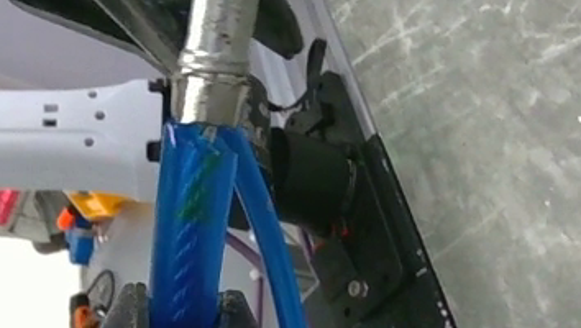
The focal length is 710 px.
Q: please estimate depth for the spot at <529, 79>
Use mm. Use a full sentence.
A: Seen from the camera, the spot at <529, 79> lies at a depth of 408mm.
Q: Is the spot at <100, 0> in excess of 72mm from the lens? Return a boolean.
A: true
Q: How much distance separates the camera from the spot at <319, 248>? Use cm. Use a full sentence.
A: Seen from the camera, the spot at <319, 248> lies at a depth of 51cm.
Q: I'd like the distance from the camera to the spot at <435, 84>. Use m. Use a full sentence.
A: The distance from the camera to the spot at <435, 84> is 0.47m.
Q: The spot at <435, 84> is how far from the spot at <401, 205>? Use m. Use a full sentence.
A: In the real scene, the spot at <401, 205> and the spot at <435, 84> are separated by 0.08m, point to point.
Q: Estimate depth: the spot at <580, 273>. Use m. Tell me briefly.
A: Measured from the camera, the spot at <580, 273> is 0.35m away.
